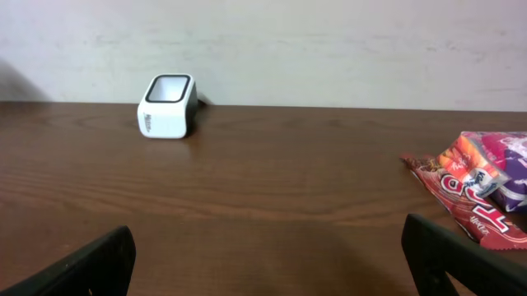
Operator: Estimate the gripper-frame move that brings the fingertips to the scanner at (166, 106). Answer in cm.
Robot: left 16.3 centimetres; down 5.5 centimetres; forward 36.9 centimetres
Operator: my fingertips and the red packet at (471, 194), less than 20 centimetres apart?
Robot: no
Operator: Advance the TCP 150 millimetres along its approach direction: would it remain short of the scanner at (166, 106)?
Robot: yes
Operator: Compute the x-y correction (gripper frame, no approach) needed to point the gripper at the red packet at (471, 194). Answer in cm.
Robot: right 24.7 centimetres; down 11.0 centimetres
